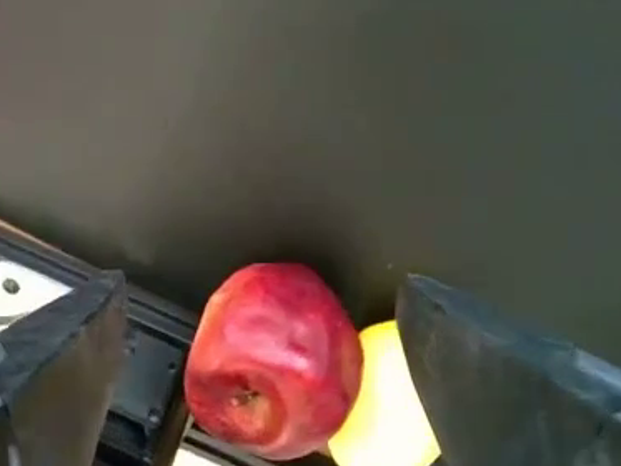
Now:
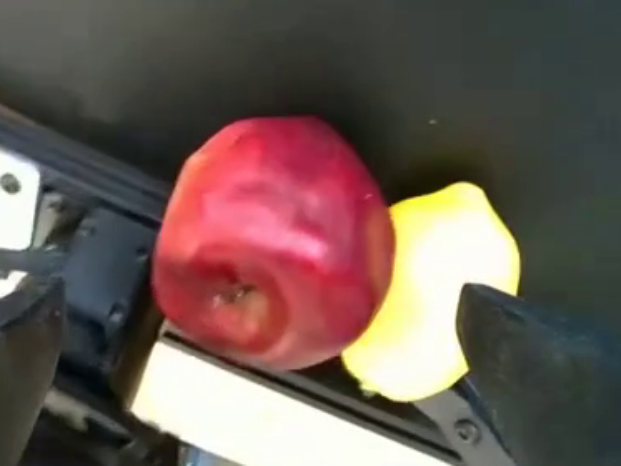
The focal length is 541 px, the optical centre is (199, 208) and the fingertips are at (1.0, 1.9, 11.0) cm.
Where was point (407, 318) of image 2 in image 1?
[374, 418]
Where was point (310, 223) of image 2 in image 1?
[300, 345]
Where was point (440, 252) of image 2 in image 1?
[397, 369]
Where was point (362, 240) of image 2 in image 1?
[337, 357]
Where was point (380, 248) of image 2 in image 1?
[351, 363]
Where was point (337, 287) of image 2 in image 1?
[319, 391]
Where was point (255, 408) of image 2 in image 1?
out of view
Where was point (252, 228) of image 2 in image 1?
[258, 349]
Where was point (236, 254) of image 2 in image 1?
[247, 368]
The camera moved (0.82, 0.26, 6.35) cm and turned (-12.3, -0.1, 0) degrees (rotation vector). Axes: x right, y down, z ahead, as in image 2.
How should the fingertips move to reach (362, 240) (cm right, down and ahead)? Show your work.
In image 1: (337, 357)
Lens distortion: small
With the camera's turn undone = (337, 357) rotated by (12.3, 0.1, 0) degrees = (333, 237)
Shift in x = 333 - 362 = -29 px
Pixels from centre = 333 - 199 = 134 px
Depth = (focal length * move right - pixels from centre * move ahead) / shift = (541 * 0.82 - 134 * 6.35) / (-29) = (443.62 - 850.9) / (-29) = -407.28 / (-29) = 14.0 cm
Right of the camera = (x - centre x) * depth / focal length = (362 - 199) * 14.0 / 541 = 4.2 cm
Down from the camera = (y - centre y) * depth / focal length = (240 - 208) * 14.0 / 541 = 0.8 cm
From the fingertips = (right, down, depth) - fingertips = (4.2, 0.8, 14.0) - (1.0, 1.9, 11.0) = (3.2, -1.1, 3.0) cm
If I closed now, would that point be between the fingertips? no
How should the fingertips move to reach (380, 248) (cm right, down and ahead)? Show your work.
In image 1: (351, 363)
Lens distortion: small
With the camera's turn undone = (351, 363) rotated by (12.3, 0.1, 0) degrees = (346, 243)
Shift in x = 346 - 380 = -34 px
Pixels from centre = 346 - 199 = 147 px
Depth = (focal length * move right - pixels from centre * move ahead) / shift = (541 * 0.82 - 147 * 6.35) / (-34) = (443.62 - 933.45) / (-34) = -489.83 / (-34) = 14.4 cm
Right of the camera = (x - centre x) * depth / focal length = (380 - 199) * 14.4 / 541 = 4.8 cm
Down from the camera = (y - centre y) * depth / focal length = (248 - 208) * 14.4 / 541 = 1.1 cm
From the fingertips = (right, down, depth) - fingertips = (4.8, 1.1, 14.4) - (1.0, 1.9, 11.0) = (3.8, -0.8, 3.4) cm
If I closed now, would that point be between the fingertips? no
